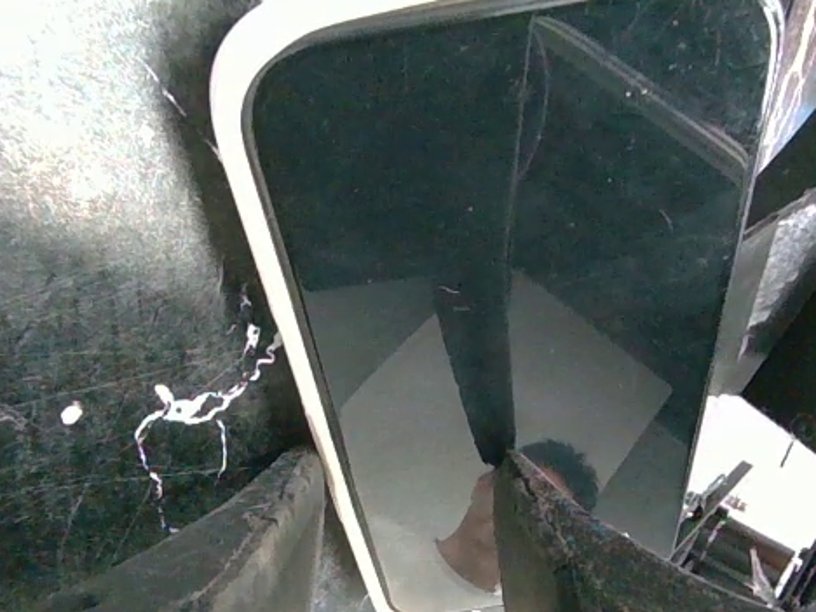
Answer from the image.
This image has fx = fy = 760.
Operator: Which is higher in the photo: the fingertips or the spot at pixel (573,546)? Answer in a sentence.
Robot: The fingertips are higher in the photo.
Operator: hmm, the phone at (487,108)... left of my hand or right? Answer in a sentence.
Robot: The side of the gripper that the phone at (487,108) is on is the right.
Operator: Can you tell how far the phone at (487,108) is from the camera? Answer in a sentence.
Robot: The camera is separated from the phone at (487,108) by 111 mm.
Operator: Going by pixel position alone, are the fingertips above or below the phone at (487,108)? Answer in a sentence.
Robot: The fingertips appear below the phone at (487,108) in the picture.
